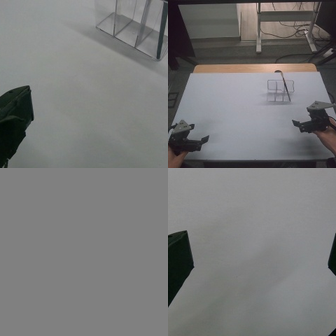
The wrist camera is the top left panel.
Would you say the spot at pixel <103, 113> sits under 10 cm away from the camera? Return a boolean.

false

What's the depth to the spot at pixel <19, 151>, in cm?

around 17.5 cm

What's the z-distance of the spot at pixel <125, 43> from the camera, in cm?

around 24.0 cm

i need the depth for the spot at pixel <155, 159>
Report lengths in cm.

around 15.6 cm

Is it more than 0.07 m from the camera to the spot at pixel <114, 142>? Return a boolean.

true

